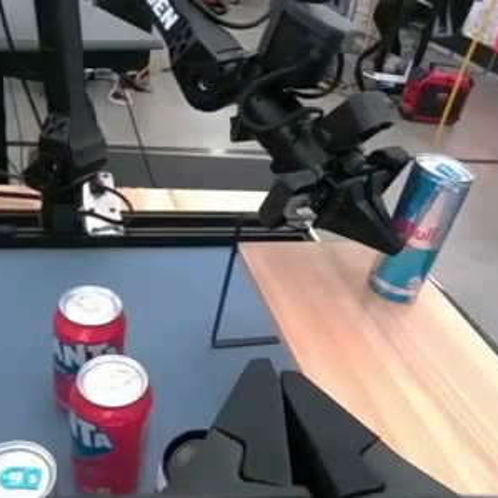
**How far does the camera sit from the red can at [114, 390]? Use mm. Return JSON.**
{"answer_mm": 417}

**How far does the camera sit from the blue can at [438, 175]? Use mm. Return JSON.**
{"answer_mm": 470}

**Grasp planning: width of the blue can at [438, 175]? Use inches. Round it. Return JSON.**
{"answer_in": 2}

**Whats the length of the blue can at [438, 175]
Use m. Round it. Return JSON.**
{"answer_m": 0.14}

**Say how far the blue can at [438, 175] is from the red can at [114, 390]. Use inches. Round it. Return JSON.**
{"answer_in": 13}

